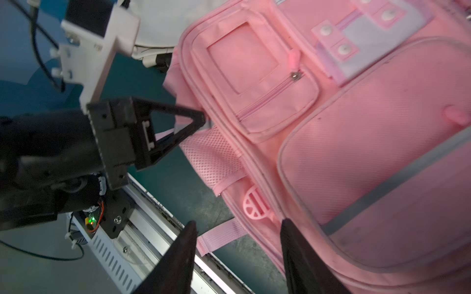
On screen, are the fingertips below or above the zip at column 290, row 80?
Below
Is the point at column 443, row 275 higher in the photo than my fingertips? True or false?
False
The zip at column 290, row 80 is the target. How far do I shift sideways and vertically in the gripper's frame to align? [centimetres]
7.0 centimetres to the right; 5.9 centimetres up
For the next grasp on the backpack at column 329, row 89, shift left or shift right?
Right
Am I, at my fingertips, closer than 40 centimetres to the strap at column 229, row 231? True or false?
True
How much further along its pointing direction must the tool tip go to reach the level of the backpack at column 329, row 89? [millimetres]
148 millimetres
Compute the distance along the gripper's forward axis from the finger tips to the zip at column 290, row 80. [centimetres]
16.0 centimetres
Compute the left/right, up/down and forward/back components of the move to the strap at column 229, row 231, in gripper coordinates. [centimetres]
0.9 centimetres to the left; 14.1 centimetres down; 10.7 centimetres forward
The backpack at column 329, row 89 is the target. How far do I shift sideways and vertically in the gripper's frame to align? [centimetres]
11.6 centimetres to the right; 5.1 centimetres up
